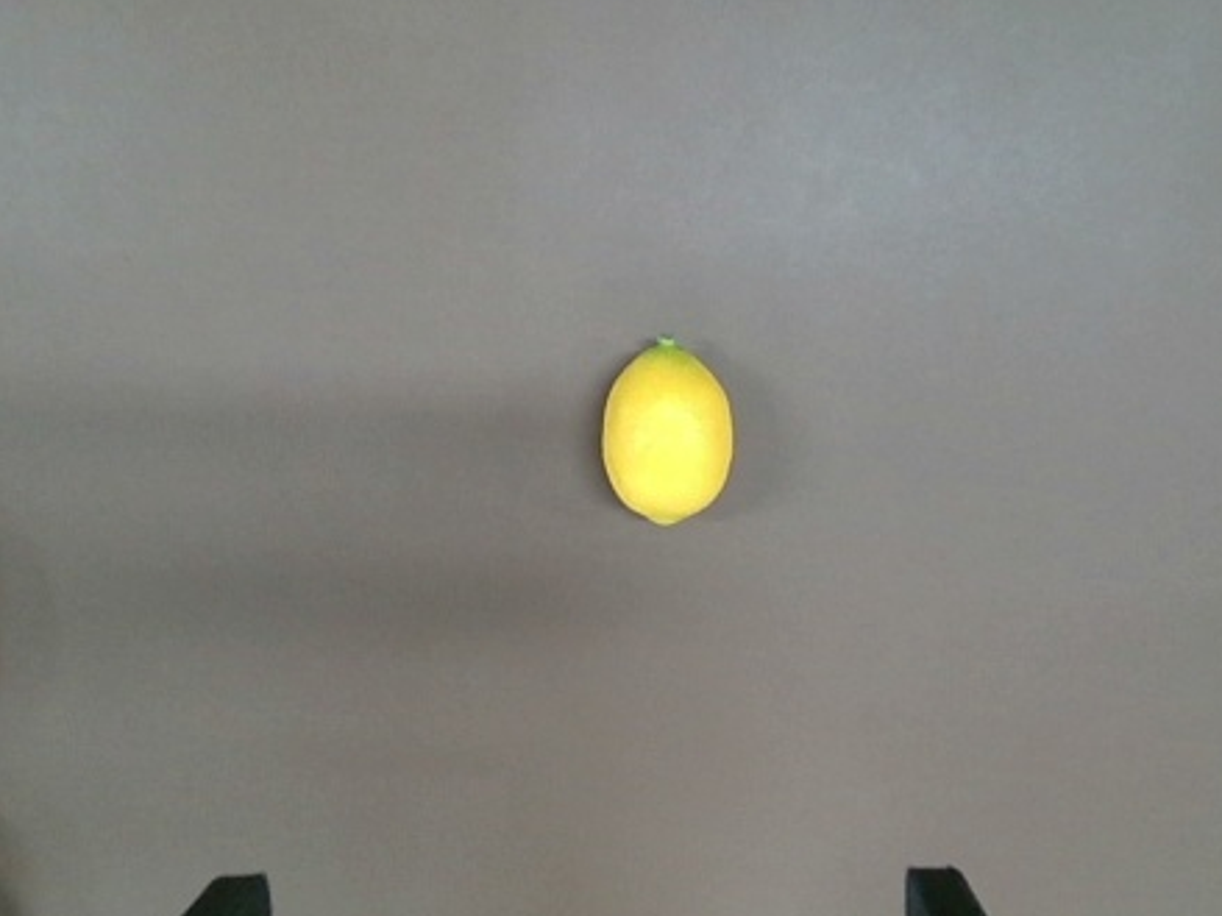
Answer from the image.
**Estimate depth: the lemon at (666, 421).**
496mm

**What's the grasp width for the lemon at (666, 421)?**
70mm

